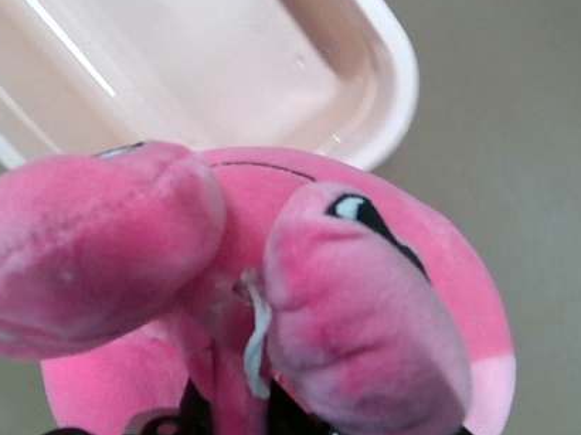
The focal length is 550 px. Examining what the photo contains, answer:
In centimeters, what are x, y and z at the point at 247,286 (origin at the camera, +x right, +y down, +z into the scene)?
(-1.0, 1.6, 12.6)

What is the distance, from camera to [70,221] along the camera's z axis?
11.0 centimetres

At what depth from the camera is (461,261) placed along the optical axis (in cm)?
16.7

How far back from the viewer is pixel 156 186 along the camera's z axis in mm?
121

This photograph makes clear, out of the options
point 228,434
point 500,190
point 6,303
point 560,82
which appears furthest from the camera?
point 500,190

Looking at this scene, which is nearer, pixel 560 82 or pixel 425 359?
pixel 425 359

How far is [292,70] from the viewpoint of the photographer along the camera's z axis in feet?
1.461

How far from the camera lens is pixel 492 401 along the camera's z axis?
0.514ft

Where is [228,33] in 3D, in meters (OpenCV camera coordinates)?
(-0.050, -0.149, 0.434)

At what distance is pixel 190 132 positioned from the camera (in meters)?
0.460

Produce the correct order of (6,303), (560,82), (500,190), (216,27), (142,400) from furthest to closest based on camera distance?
(500,190)
(560,82)
(216,27)
(142,400)
(6,303)

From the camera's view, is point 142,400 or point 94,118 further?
point 94,118

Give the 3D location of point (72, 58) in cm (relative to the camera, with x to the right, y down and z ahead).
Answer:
(-17.7, -12.9, 43.4)

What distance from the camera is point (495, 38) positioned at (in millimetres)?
448

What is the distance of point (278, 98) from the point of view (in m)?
0.454

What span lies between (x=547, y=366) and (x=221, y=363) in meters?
0.536

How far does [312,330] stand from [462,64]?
1.312 ft

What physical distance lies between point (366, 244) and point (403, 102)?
22.5 cm

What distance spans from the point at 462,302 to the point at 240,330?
6.8 centimetres

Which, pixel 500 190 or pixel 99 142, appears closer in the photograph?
pixel 99 142

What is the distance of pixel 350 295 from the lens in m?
0.110

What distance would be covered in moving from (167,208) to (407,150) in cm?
38.7

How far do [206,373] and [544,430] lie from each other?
0.587 metres
